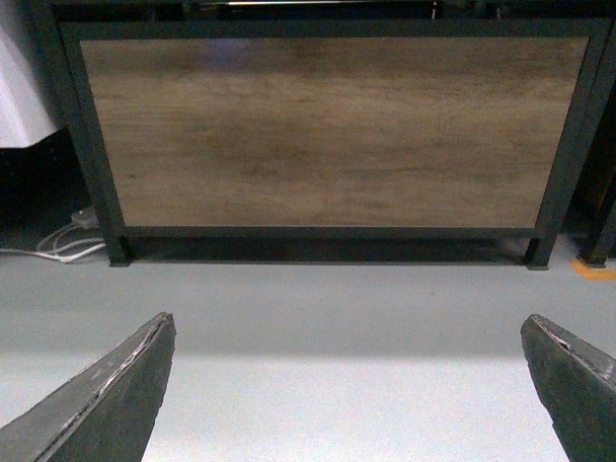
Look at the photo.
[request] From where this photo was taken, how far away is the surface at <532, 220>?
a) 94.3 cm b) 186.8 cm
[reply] a) 94.3 cm
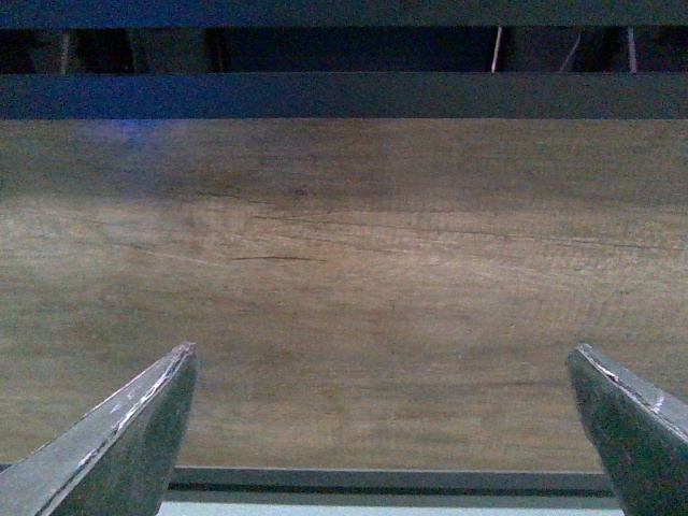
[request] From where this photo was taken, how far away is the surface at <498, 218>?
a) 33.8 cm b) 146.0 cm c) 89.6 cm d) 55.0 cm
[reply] a) 33.8 cm
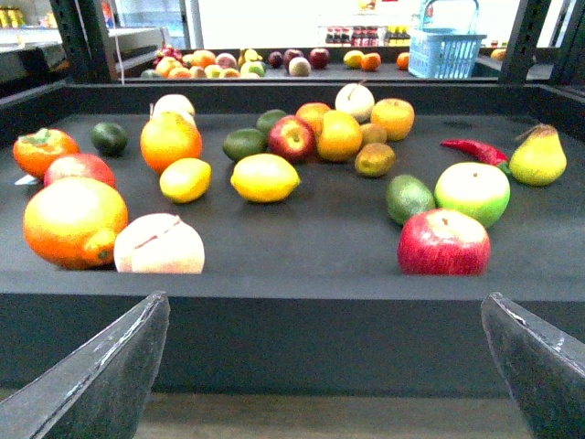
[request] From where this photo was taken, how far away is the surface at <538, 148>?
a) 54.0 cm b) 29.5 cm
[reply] a) 54.0 cm
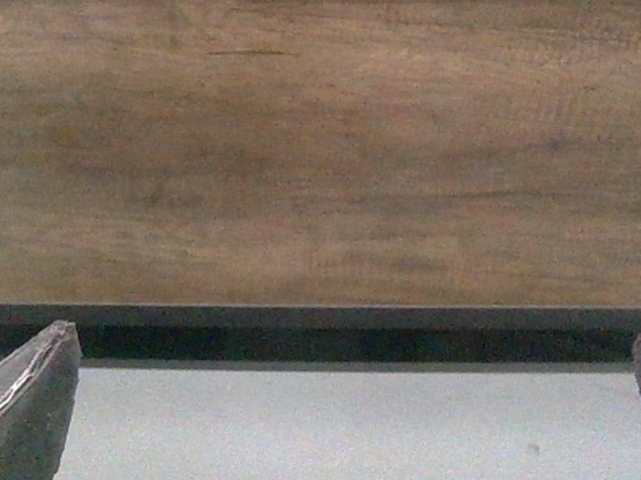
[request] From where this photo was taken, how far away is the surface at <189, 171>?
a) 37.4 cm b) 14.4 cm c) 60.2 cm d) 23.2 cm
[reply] c) 60.2 cm
